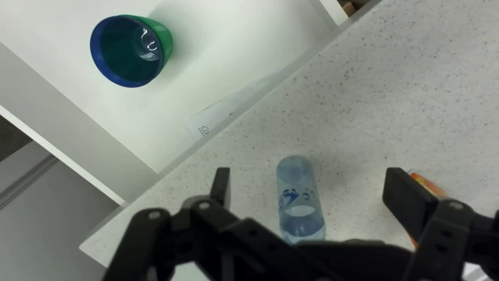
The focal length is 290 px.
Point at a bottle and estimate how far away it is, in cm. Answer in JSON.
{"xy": [302, 224], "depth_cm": 22.3}
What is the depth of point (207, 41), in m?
0.399
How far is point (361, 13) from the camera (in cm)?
23.6
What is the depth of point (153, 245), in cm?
9.2
